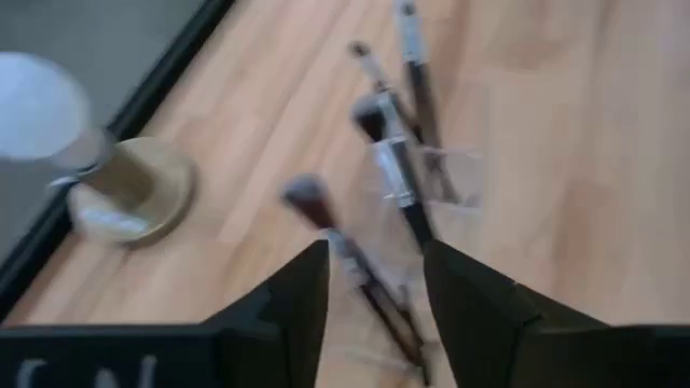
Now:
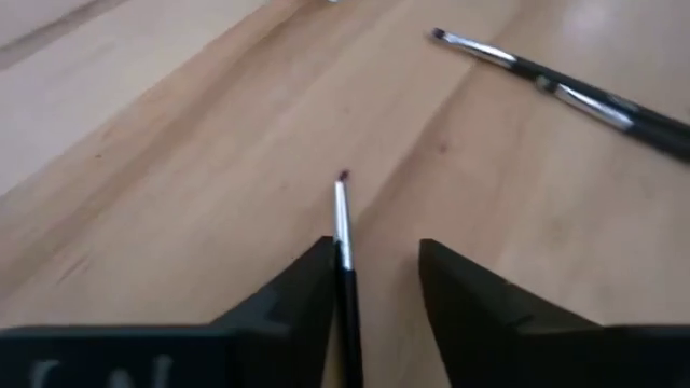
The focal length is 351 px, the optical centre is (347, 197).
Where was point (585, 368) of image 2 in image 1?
on the gripper
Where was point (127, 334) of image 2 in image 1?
on the gripper
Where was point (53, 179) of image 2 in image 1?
out of view
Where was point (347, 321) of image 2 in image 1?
moved
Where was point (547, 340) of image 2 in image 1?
on the gripper
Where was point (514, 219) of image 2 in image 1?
out of view
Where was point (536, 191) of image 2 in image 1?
out of view
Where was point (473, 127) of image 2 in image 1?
out of view
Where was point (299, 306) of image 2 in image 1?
on the gripper
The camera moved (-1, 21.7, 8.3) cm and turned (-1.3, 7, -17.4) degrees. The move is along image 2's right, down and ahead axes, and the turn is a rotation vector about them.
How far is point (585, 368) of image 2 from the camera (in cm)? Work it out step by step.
Same point in image 1: it moves with the camera, so can't triangulate
Depth ≈ 4.2 cm
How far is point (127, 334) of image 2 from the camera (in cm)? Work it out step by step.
Same point in image 1: it moves with the camera, so can't triangulate
Depth ≈ 3.5 cm
